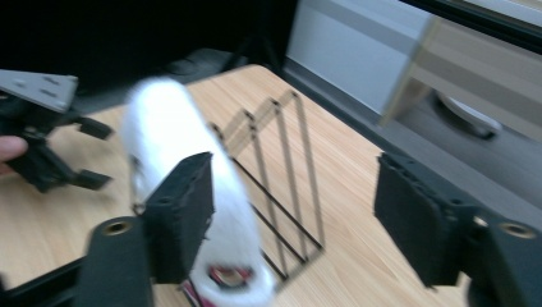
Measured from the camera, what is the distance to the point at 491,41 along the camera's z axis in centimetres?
105.1

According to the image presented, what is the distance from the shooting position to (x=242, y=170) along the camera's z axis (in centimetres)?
42.0

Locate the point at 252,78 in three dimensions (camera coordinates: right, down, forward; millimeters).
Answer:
(-39, -162, 606)

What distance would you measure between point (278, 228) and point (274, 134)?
0.180 m

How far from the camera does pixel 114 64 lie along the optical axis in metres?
1.416

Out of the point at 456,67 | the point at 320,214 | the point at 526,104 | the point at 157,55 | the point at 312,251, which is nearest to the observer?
the point at 312,251

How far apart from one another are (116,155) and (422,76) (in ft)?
4.387

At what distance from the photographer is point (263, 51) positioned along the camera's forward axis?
1.596 meters

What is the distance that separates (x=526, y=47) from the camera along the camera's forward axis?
744 mm

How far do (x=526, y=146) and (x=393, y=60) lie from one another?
1.005 m

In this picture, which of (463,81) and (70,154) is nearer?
(70,154)

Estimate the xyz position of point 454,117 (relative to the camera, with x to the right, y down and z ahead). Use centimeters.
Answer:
(115.0, -22.6, 172.5)

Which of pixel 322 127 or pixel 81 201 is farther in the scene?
pixel 322 127

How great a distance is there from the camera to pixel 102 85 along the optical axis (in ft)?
4.742

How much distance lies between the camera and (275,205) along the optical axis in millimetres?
385

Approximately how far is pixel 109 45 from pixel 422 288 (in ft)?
5.100

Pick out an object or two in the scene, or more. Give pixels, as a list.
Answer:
- beanie [160,140]

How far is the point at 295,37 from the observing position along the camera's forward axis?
5.622ft
